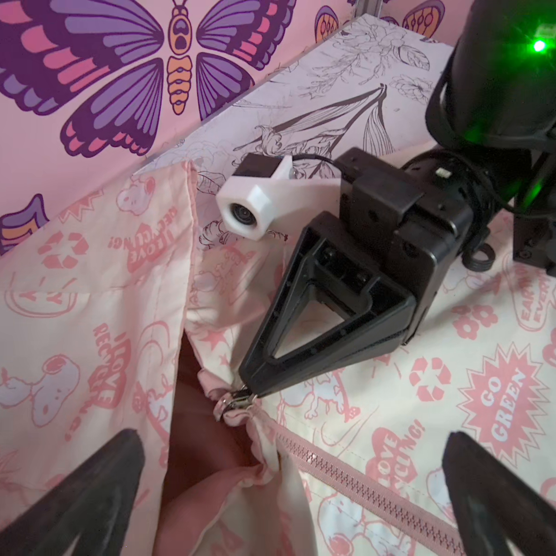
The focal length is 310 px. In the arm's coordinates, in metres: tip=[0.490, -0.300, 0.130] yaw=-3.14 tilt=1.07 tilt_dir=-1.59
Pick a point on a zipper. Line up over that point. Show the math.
Zipper: at (409, 518)
Where the gripper would land: (291, 472)
Offset right in the image: about 0.069 m
Offset up in the image: about -0.020 m
Image right, in the arm's axes = (cos(yaw), sin(yaw)) = (cos(-3.14), sin(-3.14)) = (-1.000, -0.002)
Image up, in the arm's axes = (-sin(yaw), cos(yaw)) = (0.002, -1.000)
Move = offset right * image right + offset up * image up = 0.069 * (-1.000, -0.002) + (-0.020) * (0.002, -1.000) = (-0.069, 0.020) m
New position = tip + move = (0.490, -0.300) + (-0.069, 0.020) = (0.421, -0.280) m
Length of the move = sqrt((-0.069)^2 + 0.020^2) = 0.072 m
Lined up to begin with (within 0.02 m)? 0.072 >= 0.02, so no
